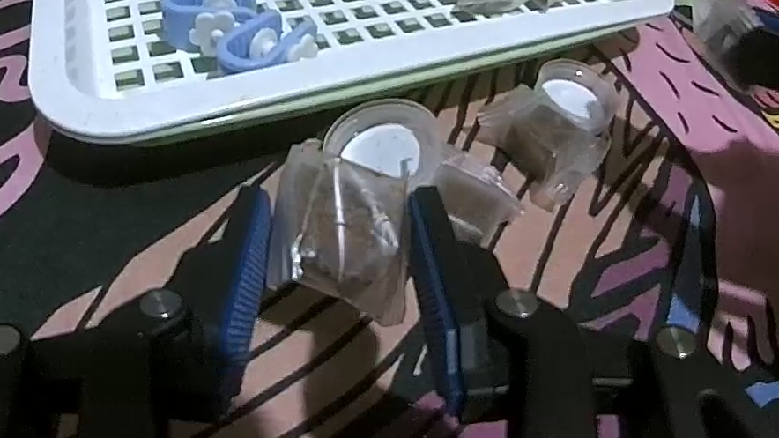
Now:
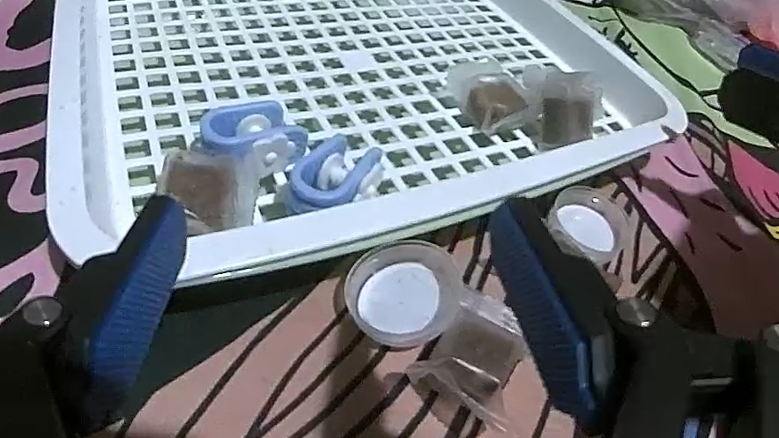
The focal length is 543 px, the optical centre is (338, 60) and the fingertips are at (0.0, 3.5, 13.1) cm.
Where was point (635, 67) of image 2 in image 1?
out of view
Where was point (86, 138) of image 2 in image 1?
[72, 31]
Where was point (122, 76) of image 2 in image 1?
out of view
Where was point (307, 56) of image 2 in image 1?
out of view
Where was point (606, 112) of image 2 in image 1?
out of view
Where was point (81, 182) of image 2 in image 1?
[64, 65]
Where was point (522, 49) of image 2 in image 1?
out of view
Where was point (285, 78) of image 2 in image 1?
out of view
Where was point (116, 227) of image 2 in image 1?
[99, 99]
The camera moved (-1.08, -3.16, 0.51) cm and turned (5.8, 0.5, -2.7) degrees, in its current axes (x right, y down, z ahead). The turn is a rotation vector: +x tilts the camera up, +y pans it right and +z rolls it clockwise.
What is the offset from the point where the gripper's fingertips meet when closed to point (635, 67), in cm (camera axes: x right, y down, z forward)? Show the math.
Match in image 1: out of view, so can't triangulate
Depth ~ 30.1 cm
Right of the camera ~ 18.5 cm
Down from the camera ~ 0.4 cm
Offset = (right, down, depth) - fingertips = (18.5, 0.4, 30.1) - (0.0, 3.5, 13.1) = (18.5, -3.1, 17.0) cm
If I closed now, would that point be between the fingertips? no
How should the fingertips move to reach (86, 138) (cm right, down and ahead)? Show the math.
Match in image 1: (72, 31)
Lens distortion: too large to triangulate
Depth ~ 19.5 cm
Right of the camera ~ -9.9 cm
Down from the camera ~ 3.1 cm
Offset = (right, down, depth) - fingertips = (-9.9, 3.1, 19.5) - (0.0, 3.5, 13.1) = (-9.9, -0.4, 6.4) cm
If I closed now, would that point be between the fingertips? no
